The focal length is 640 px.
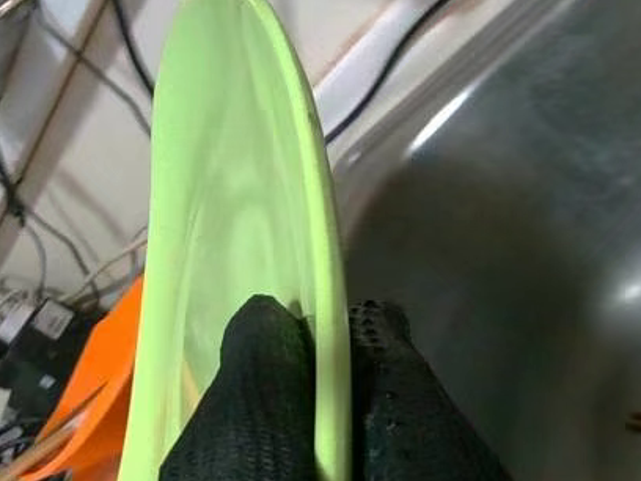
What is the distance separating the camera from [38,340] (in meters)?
0.668

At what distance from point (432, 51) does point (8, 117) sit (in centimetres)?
37.4

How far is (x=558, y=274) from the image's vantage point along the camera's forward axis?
360 millimetres

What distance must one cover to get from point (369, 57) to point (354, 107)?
3.5 centimetres

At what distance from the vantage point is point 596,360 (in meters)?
0.355

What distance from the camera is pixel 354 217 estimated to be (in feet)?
1.147

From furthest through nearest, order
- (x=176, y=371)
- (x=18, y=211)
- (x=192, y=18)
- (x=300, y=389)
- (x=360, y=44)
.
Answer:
(x=18, y=211) → (x=360, y=44) → (x=176, y=371) → (x=192, y=18) → (x=300, y=389)

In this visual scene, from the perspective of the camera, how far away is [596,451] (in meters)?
0.337

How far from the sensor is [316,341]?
0.250ft

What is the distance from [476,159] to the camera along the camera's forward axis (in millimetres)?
340

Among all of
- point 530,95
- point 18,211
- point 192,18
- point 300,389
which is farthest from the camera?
point 18,211

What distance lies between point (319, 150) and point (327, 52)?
38.9 centimetres

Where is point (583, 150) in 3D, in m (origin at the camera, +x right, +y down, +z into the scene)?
(0.132, -0.045, 0.329)

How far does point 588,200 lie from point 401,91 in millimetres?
131

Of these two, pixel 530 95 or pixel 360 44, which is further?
pixel 360 44

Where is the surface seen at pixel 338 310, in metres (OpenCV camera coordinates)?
(0.002, 0.008, 0.074)

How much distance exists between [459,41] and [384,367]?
33.3cm

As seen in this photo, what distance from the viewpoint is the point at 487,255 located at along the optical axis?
354 mm

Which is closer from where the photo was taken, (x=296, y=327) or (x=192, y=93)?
(x=296, y=327)

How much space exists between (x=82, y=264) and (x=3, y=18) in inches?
12.75

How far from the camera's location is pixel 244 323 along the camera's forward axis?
8.0cm

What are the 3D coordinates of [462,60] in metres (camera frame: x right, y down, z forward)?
(0.075, -0.096, 0.347)

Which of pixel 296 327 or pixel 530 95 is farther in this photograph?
pixel 530 95
